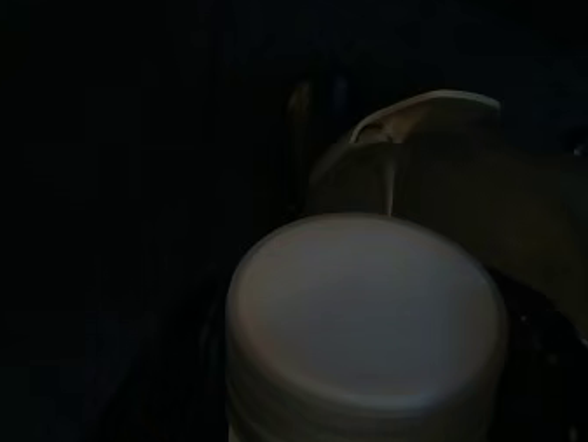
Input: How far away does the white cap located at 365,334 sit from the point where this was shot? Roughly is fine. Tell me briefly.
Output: Around 84 mm.
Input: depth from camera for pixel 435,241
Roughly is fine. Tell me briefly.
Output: About 98 mm.
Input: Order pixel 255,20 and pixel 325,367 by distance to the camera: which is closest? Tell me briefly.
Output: Pixel 325,367.
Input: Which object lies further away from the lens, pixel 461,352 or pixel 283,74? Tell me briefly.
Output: Probably pixel 283,74.
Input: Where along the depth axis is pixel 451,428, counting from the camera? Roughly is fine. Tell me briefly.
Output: It's 81 mm away.
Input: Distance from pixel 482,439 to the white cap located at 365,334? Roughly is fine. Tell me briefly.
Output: Close to 20 mm.
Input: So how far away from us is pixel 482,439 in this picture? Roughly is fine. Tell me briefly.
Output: Pixel 482,439 sits about 86 mm away.
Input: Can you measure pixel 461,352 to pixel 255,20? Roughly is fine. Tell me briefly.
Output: It's about 489 mm.
